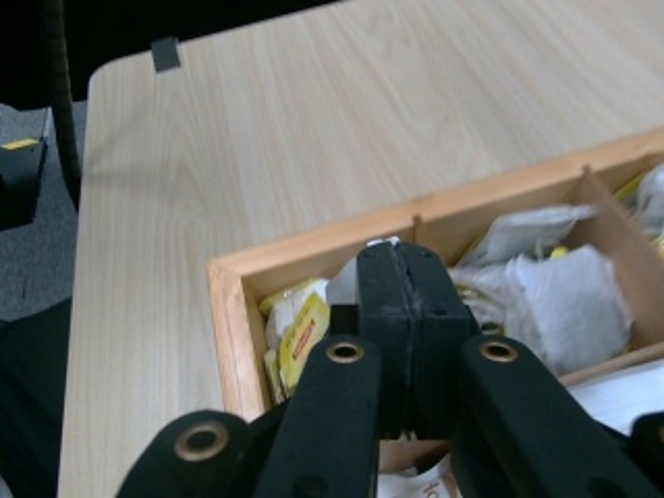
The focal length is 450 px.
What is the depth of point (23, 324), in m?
0.308
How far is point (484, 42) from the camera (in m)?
0.347
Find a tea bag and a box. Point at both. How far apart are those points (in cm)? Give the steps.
Tea bag: pixel (528, 231), depth ≈ 16.6 cm
Box: pixel (440, 220), depth ≈ 16.9 cm
Offset across the image ≈ 3.2 cm
Depth offset = 16.9 - 16.6 = 0.3 cm
Distance = √(offset across the image² + depth offset²) = √(3.2² + 0.3²) = 3.2 cm
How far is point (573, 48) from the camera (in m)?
0.334
